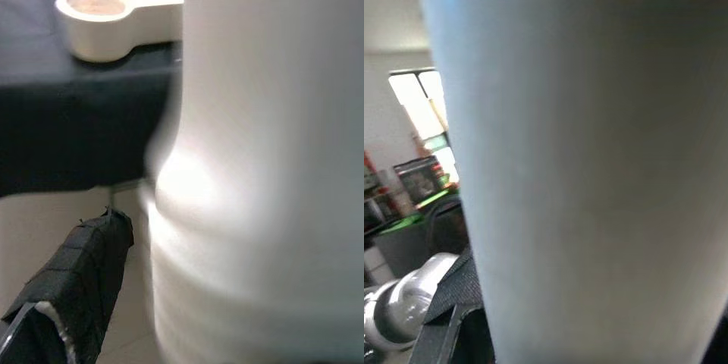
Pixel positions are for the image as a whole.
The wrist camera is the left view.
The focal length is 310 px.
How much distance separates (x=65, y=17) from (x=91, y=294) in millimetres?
201

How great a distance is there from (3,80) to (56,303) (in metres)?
0.199

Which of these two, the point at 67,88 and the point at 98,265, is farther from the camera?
the point at 67,88

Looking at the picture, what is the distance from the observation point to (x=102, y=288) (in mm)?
78

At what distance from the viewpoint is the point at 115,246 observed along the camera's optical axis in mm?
87

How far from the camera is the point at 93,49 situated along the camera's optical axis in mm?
217

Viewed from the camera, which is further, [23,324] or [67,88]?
[67,88]

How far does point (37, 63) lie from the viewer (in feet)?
0.743

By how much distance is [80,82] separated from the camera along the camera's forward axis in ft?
0.714

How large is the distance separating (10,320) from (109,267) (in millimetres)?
27

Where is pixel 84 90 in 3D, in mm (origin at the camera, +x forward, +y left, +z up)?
(214, 66, 62)

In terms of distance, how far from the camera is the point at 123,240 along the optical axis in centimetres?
9.3

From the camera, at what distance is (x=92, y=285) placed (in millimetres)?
74

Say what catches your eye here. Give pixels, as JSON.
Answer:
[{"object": "leg", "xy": [302, 190]}]

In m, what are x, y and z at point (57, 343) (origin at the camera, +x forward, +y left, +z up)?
(0.064, 0.025, -0.032)

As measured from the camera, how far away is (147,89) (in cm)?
22.1
